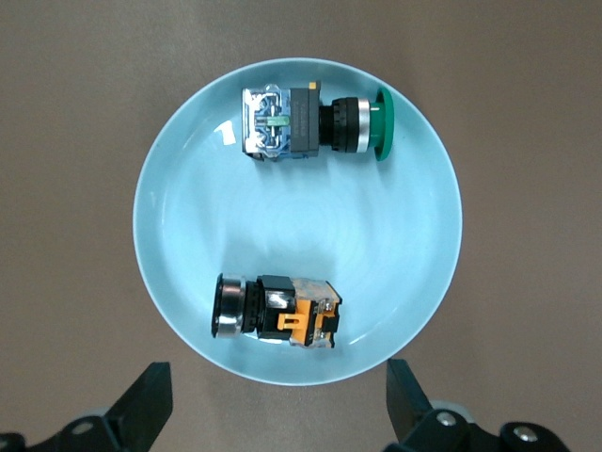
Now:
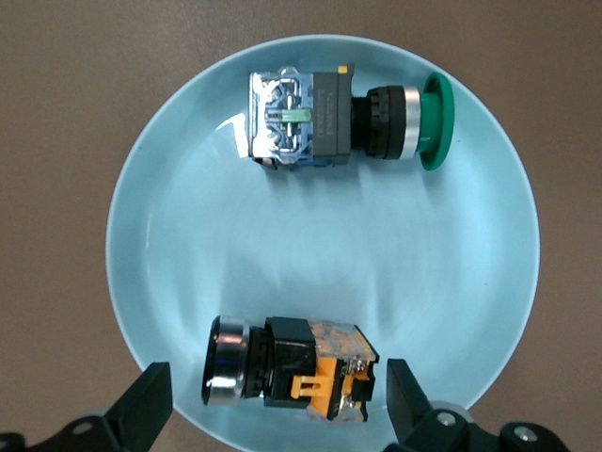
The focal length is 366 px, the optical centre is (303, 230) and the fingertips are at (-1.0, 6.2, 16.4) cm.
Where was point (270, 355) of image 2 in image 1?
[261, 300]
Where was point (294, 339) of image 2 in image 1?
[279, 288]
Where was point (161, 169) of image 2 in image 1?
[173, 161]
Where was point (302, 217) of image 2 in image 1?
[284, 198]
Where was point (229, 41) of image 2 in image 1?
[224, 59]
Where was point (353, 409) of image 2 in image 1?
[324, 339]
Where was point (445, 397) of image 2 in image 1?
[395, 333]
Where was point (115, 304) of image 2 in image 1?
[141, 268]
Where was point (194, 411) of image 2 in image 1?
[205, 347]
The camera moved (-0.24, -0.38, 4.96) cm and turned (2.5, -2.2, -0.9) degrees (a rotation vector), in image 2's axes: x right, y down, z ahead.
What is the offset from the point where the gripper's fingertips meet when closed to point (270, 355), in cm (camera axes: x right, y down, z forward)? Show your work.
Match in image 1: (261, 300)
Lens distortion: small
With the camera's turn undone = (261, 300) rotated by (-2.5, 2.2, 0.9) degrees = (274, 316)
Disparity in y = 316 − 355 = -39 px
Pixels from centre = 316 − 230 = 86 px
Depth = (focal length × move down − pixels from centre × move ahead) ÷ disparity = (366 × (-0.38) − 86 × 4.96) ÷ (-39) = (-139.08 − 426.56) ÷ (-39) = -565.64 ÷ (-39) = 14.5 cm
Right of the camera = (x − centre x) × depth ÷ focal length = (270 − 303) × 14.5 ÷ 366 = -1.3 cm
Down from the camera = (y − centre y) × depth ÷ focal length = (355 − 230) × 14.5 ÷ 366 = 5.0 cm
Offset = (right, down, depth) − fingertips = (-1.3, 5.0, 14.5) − (-1.0, 6.2, 16.4) = (-0.3, -1.2, -1.9) cm
Between the fingers? maybe
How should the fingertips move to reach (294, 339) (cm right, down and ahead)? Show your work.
Match in image 1: (279, 288)
Lens distortion: small
With the camera's turn undone = (279, 288) rotated by (-2.5, 2.2, 0.9) degrees = (292, 304)
Disparity in y = 304 − 339 = -35 px
Pixels from centre = 304 − 230 = 74 px
Depth = (focal length × move down − pixels from centre × move ahead) ÷ disparity = (366 × (-0.38) − 74 × 4.96) ÷ (-35) = (-139.08 − 367.04) ÷ (-35) = -506.12 ÷ (-35) = 14.5 cm
Right of the camera = (x − centre x) × depth ÷ focal length = (294 − 303) × 14.5 ÷ 366 = -0.4 cm
Down from the camera = (y − centre y) × depth ÷ focal length = (339 − 230) × 14.5 ÷ 366 = 4.3 cm
Offset = (right, down, depth) − fingertips = (-0.4, 4.3, 14.5) − (-1.0, 6.2, 16.4) = (0.6, -1.9, -1.9) cm
Between the fingers? no
